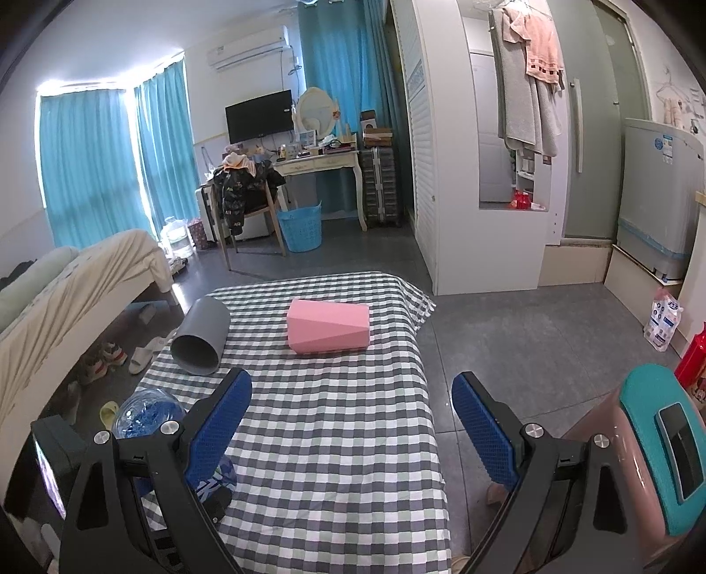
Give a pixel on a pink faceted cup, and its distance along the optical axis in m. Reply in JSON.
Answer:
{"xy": [328, 326], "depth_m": 0.316}

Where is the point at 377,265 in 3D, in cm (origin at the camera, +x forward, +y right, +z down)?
(173.0, 16.3, -19.5)

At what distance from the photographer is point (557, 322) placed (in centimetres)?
101.9

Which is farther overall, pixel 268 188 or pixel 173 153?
pixel 173 153

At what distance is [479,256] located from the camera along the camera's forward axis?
1.202 meters

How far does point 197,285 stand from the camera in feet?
6.064

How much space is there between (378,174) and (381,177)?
0.032 metres

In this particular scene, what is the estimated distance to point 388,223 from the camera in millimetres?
2384

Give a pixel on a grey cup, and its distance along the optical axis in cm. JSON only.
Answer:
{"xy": [201, 335], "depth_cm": 30.0}

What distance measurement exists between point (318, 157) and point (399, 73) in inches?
45.85

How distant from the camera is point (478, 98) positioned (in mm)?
840

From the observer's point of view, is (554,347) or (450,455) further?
(554,347)

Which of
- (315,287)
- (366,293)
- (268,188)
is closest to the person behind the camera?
(366,293)

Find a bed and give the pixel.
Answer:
(74,282)

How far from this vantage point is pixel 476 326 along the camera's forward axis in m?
1.101

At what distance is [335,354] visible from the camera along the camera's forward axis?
338 mm

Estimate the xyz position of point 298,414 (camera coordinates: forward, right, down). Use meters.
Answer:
(0.264, -0.057, 0.126)

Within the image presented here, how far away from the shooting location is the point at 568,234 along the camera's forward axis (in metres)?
1.115

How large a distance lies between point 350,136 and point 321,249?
3.561ft

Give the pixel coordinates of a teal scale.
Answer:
[662,446]

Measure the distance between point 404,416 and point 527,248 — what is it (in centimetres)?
127.1
